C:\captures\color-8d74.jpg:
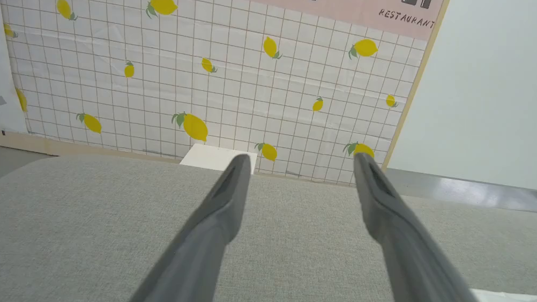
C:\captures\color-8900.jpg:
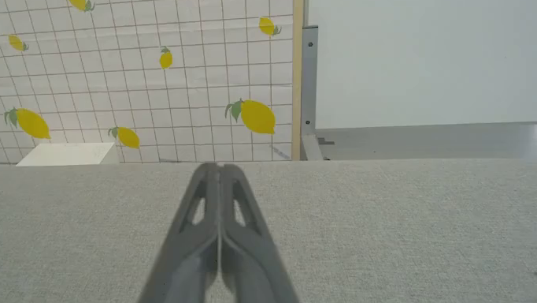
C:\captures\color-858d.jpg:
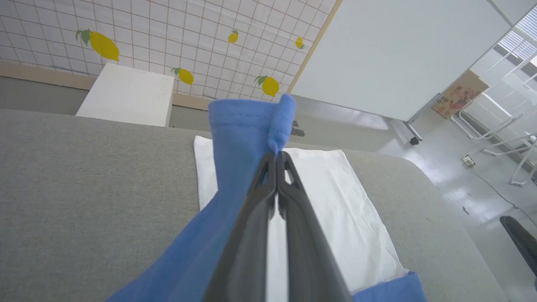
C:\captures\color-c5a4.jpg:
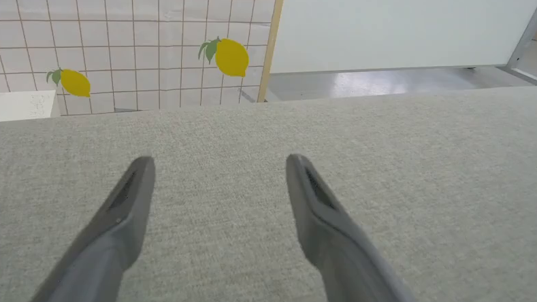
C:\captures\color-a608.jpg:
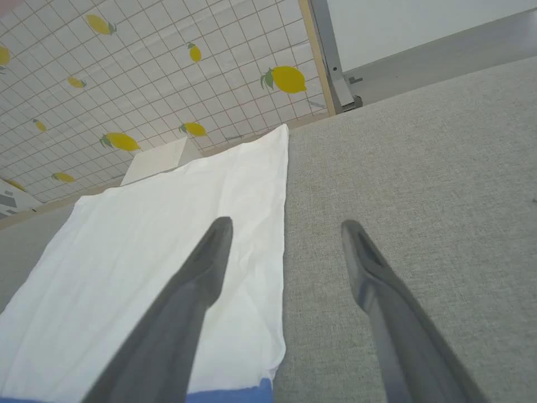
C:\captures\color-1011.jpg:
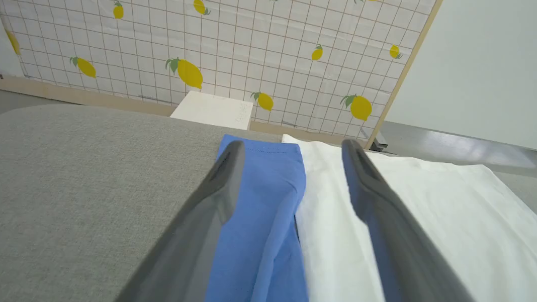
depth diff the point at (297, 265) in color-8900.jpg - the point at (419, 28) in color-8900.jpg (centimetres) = -69.7
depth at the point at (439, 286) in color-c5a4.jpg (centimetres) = 13.4
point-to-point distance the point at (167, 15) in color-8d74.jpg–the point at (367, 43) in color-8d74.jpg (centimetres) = 56.9
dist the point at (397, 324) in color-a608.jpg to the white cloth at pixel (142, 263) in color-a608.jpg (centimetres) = 25.4
